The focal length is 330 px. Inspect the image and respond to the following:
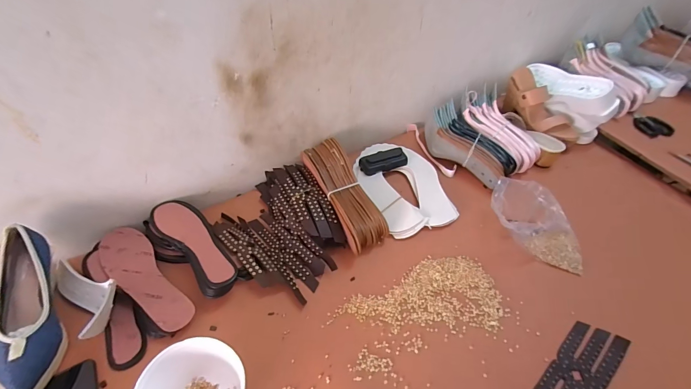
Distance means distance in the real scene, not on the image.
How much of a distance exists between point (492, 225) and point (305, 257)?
364 millimetres

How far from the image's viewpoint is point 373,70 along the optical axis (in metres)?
0.671

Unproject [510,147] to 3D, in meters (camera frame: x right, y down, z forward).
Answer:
(0.371, -0.105, 0.737)

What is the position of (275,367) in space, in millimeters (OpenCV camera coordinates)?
(-103, 253, 481)

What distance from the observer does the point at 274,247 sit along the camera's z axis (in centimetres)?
60.6

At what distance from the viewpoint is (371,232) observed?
59.2cm

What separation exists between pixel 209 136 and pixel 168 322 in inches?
12.22

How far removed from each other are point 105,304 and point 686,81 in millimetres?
1389

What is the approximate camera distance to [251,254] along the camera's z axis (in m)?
0.566

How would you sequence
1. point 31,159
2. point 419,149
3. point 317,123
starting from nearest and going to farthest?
point 31,159 → point 317,123 → point 419,149

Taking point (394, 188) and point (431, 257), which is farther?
point (394, 188)

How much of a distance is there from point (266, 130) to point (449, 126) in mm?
401

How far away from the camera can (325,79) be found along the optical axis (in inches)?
24.90

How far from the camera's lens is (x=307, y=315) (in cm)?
53.0

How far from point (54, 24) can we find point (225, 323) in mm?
451

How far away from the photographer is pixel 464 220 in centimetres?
64.6

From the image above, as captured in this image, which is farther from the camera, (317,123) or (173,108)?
(317,123)

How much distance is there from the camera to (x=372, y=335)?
0.513 metres

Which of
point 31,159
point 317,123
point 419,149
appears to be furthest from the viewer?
point 419,149

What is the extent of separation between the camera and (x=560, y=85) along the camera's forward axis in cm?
81.7

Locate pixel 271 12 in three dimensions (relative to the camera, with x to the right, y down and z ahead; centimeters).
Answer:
(-11.4, -27.8, 50.2)

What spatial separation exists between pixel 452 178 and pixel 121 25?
635mm

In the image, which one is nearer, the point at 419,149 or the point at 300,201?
the point at 300,201
